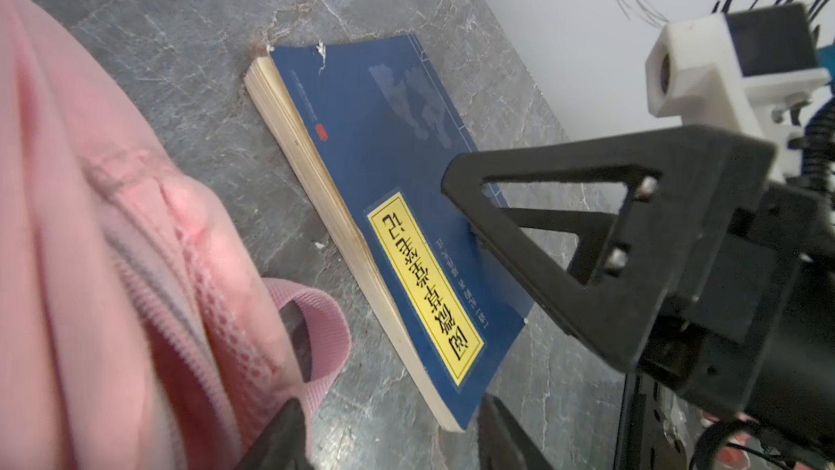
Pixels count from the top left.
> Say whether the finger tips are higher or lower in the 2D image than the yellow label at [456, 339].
lower
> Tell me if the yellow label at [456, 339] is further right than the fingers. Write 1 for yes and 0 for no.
1
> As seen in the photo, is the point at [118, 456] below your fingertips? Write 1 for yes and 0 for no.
1
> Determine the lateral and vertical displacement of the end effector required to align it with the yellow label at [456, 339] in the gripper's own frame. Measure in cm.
right: 3.3cm / down: 4.8cm
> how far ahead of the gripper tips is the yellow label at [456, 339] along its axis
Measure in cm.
7.2cm
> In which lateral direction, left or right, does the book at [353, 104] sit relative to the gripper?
left
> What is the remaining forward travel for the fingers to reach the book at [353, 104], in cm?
12.3cm
